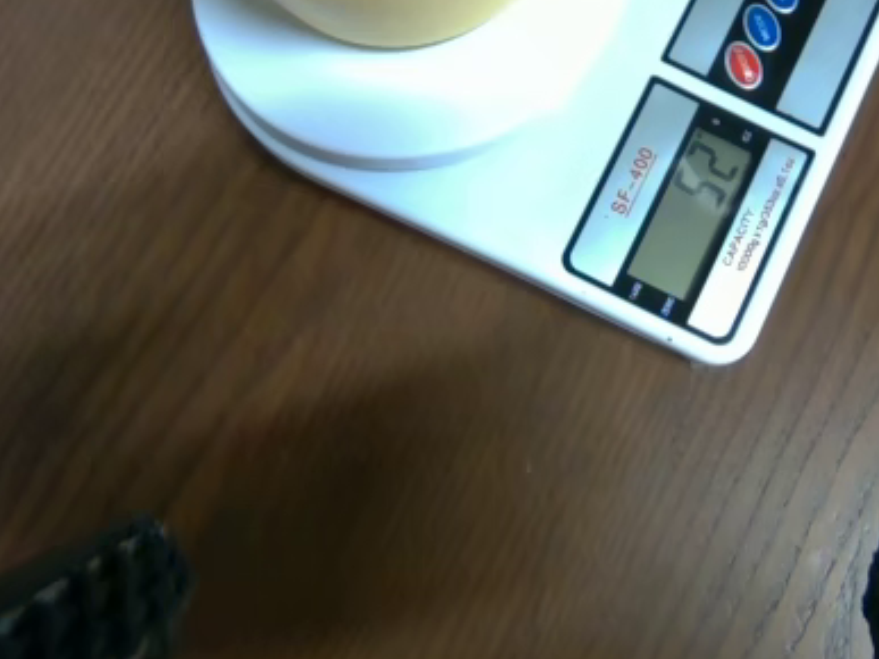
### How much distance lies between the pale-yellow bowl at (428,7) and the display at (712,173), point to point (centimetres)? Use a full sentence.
Measured point to point, the pale-yellow bowl at (428,7) and the display at (712,173) are 9.6 cm apart.

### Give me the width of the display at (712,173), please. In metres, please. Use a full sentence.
Side to side, the width of the display at (712,173) is about 0.020 m.

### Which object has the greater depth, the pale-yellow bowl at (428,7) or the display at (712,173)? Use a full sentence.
Out of the pale-yellow bowl at (428,7) and the display at (712,173), the one further from the camera is the display.

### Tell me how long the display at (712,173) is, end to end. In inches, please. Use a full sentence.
At its longest, the display at (712,173) measures roughly 2.0 in.

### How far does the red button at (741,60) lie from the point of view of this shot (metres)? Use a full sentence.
Looking through the camera, the red button at (741,60) is about 0.230 m away.

